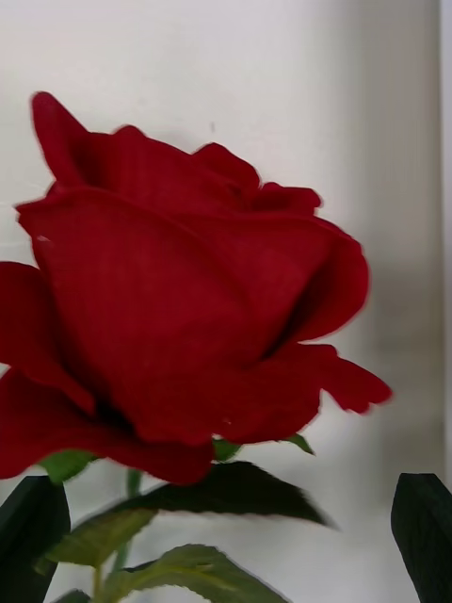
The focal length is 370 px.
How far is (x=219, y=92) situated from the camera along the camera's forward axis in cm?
11.5

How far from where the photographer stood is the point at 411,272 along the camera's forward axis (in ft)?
0.437

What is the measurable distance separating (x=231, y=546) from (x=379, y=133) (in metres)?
0.163

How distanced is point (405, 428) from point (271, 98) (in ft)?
0.428

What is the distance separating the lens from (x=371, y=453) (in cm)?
14.5

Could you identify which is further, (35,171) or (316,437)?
(316,437)

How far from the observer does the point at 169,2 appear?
0.109m

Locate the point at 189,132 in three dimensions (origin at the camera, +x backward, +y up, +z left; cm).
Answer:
(-11.6, 5.4, 1.0)

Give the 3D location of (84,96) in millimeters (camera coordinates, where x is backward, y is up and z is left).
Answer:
(-111, 62, 41)

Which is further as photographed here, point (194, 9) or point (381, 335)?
point (381, 335)

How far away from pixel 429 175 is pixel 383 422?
0.093 m

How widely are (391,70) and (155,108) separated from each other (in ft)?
0.255

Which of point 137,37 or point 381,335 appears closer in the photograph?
point 137,37

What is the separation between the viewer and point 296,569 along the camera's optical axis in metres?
0.151

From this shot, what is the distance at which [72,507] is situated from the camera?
0.135m

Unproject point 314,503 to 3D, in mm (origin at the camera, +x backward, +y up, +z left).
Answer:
(-146, -80, -37)

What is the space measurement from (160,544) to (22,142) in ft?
0.491

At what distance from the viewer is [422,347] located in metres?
0.139

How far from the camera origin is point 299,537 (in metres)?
0.148

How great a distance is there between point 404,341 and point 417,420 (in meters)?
0.034

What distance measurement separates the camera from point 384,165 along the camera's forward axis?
0.410 ft
